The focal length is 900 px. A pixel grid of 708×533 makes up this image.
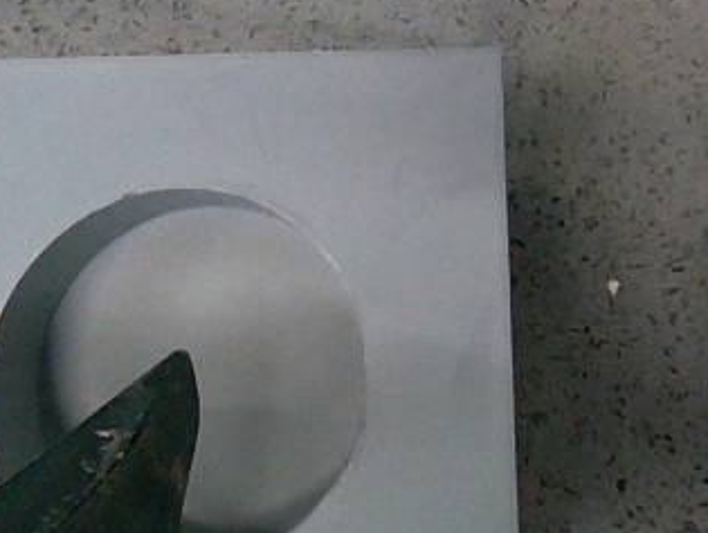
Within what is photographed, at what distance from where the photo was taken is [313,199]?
124 mm

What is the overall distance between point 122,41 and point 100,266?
0.310 ft

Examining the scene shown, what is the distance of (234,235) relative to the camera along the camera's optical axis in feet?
0.433

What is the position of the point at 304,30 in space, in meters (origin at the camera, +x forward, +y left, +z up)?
(0.207, 0.011, 0.055)

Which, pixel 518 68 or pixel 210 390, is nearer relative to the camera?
pixel 210 390

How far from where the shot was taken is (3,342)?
12.9 cm

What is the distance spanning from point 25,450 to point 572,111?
129 millimetres

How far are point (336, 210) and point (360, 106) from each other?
15 millimetres

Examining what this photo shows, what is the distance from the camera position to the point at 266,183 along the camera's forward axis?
12.5cm

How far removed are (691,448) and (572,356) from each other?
32mm

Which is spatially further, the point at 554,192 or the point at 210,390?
the point at 554,192

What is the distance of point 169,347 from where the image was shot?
133 millimetres

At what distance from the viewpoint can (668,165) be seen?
0.633 feet

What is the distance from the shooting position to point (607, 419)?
0.189 metres

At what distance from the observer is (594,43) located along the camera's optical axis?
19.8cm

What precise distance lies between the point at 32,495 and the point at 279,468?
0.049m

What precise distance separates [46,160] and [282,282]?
36 mm

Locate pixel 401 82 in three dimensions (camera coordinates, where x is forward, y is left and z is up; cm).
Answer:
(12.5, -0.7, 2.6)

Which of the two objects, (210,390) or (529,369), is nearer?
(210,390)

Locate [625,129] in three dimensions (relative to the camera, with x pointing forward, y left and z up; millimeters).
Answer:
(195, -61, 31)

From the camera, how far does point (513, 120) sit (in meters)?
0.198
